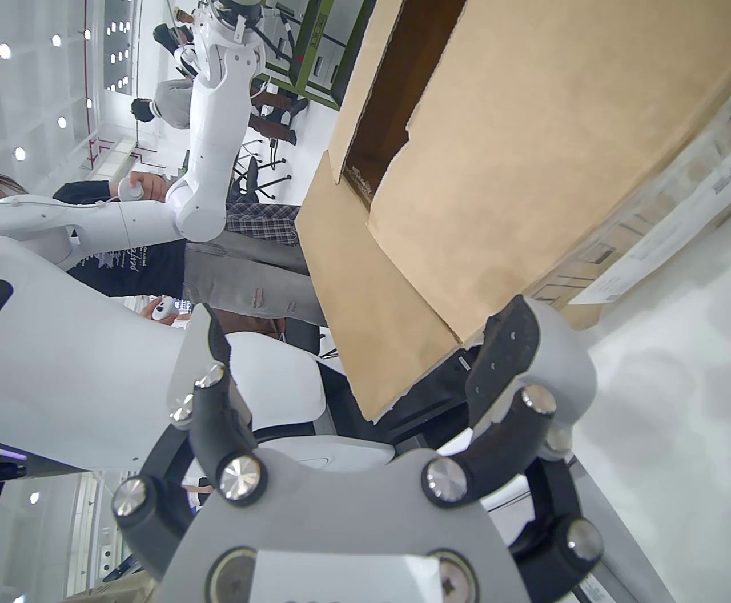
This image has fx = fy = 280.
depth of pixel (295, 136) Approx. 2946 mm
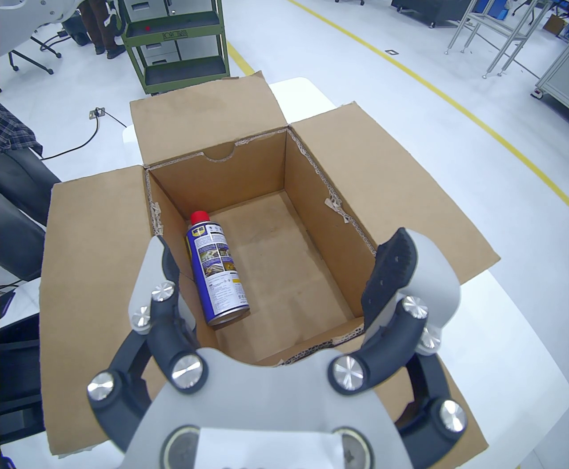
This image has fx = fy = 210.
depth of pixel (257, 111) Approx. 342 mm
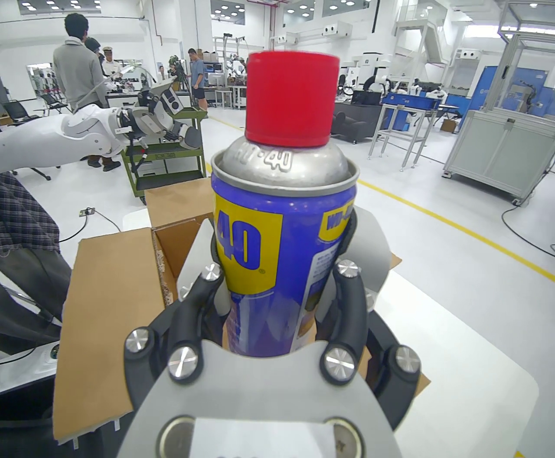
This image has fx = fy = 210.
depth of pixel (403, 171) Approx. 2875 mm
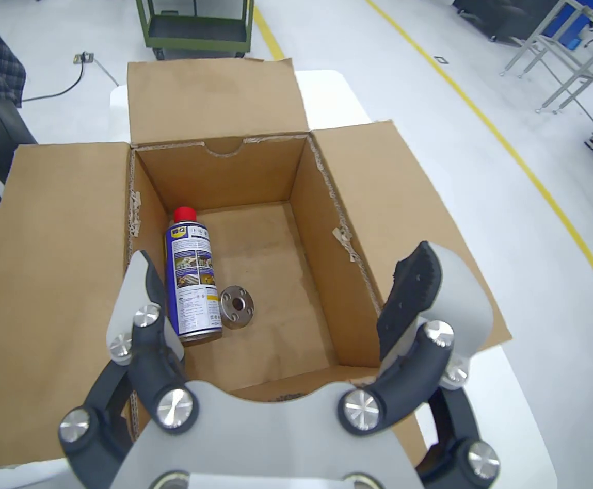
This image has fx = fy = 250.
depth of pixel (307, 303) Approx. 391 mm
